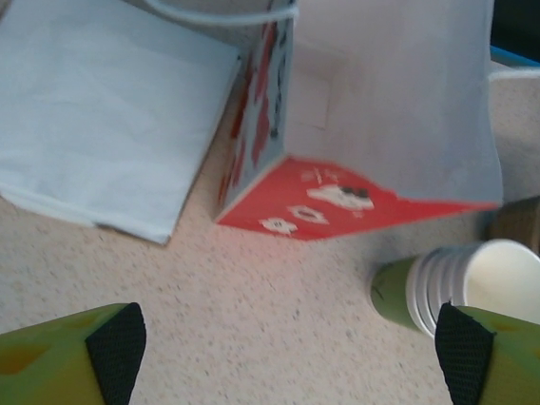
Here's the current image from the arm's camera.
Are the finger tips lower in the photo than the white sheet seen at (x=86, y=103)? Yes
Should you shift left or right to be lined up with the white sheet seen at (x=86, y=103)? Left
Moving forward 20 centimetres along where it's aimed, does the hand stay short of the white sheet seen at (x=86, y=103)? Yes
